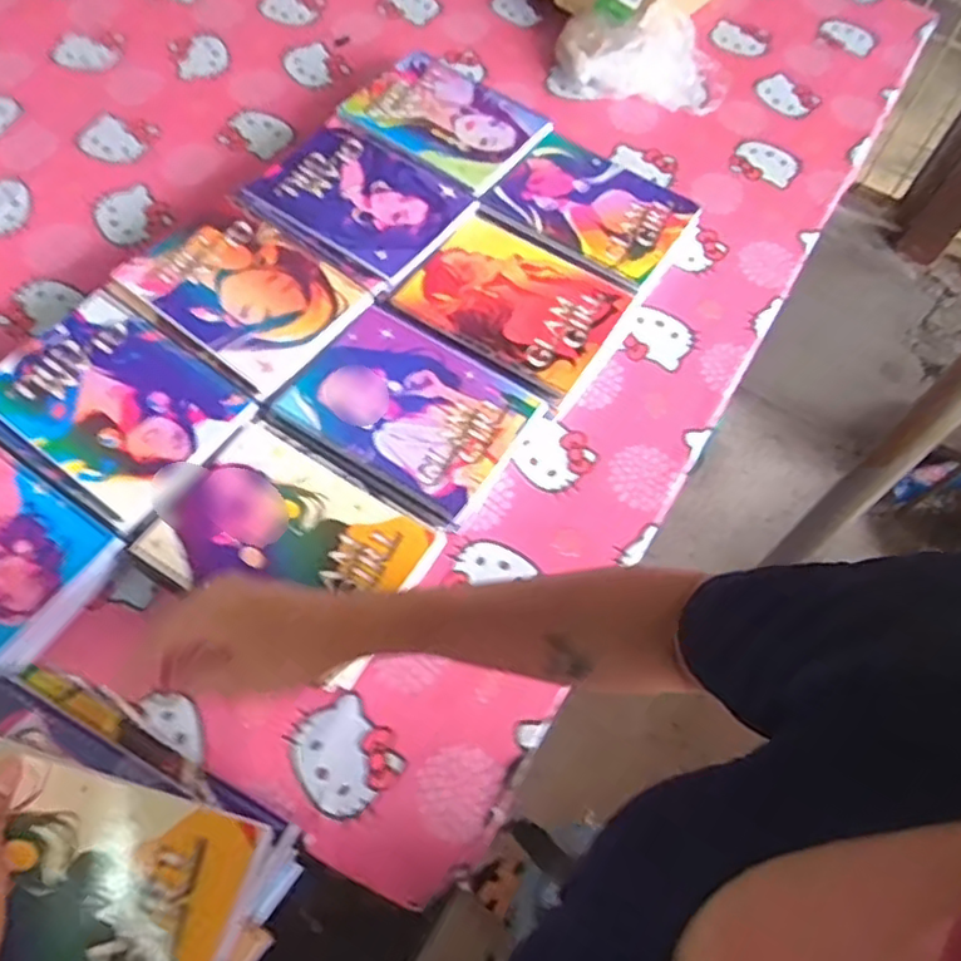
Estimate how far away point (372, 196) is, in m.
0.80
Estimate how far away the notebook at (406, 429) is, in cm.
70.8
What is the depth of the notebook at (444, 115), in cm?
87.6
